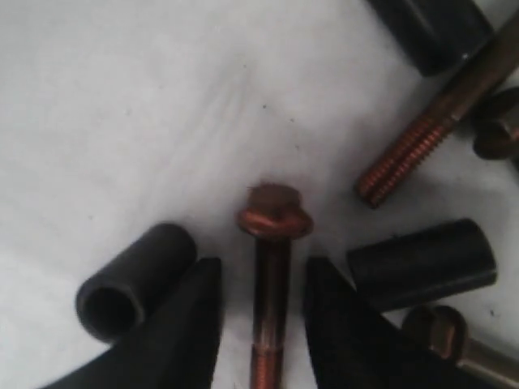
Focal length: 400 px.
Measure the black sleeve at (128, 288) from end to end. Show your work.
True size ~ 3.5 cm
Edges: (83, 326), (192, 238)
Size in the image = sqrt((192 - 83)**2 + (326 - 238)**2) = 140 px
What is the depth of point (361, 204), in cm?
11.4
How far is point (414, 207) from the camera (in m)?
0.113
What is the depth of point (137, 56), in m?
0.108
